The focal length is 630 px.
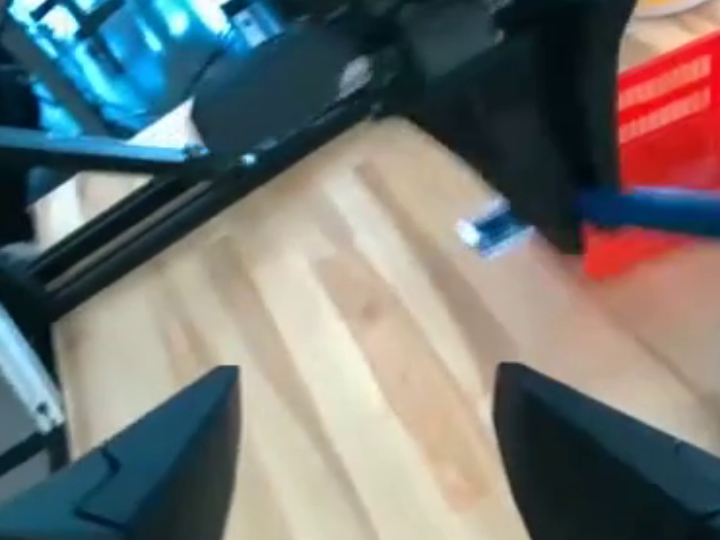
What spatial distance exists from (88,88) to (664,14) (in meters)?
1.403

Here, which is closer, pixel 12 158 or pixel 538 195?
pixel 538 195

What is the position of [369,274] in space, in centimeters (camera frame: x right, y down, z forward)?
(0.6, 0.4, 46.5)

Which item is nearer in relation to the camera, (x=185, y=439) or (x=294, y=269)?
(x=185, y=439)

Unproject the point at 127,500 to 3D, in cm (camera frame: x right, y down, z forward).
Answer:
(-2.3, 2.3, 6.0)

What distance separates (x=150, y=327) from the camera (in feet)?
1.683

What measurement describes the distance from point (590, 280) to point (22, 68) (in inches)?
58.71

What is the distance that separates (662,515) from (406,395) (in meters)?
0.334

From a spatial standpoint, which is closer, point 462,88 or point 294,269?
point 462,88

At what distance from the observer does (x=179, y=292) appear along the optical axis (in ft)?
1.717

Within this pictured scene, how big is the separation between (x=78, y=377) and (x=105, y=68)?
2421 millimetres

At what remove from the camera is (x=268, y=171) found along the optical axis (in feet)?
1.833

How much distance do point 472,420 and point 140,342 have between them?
0.280 meters

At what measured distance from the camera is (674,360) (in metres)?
0.358

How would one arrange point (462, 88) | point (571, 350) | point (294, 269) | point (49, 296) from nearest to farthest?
point (462, 88)
point (571, 350)
point (294, 269)
point (49, 296)

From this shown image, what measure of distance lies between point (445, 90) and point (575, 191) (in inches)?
2.51

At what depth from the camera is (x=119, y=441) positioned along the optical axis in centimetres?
7.4

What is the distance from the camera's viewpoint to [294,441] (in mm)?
408

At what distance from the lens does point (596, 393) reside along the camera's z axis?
0.361 metres

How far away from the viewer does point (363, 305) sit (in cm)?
45.1

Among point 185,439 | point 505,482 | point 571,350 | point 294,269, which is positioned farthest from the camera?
point 294,269

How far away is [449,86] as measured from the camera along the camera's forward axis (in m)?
0.165

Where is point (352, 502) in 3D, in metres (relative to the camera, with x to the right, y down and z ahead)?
(-0.005, 0.138, 0.372)
